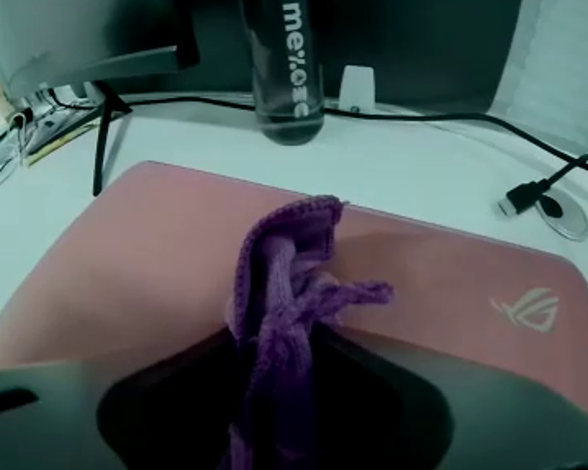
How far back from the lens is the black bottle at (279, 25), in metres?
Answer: 0.148
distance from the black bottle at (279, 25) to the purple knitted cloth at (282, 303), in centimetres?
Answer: 19.1
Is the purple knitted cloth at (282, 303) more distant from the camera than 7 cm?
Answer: Yes
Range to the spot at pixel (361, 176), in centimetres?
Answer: 21.2
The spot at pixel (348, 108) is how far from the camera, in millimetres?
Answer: 267
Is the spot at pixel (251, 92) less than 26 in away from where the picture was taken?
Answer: Yes
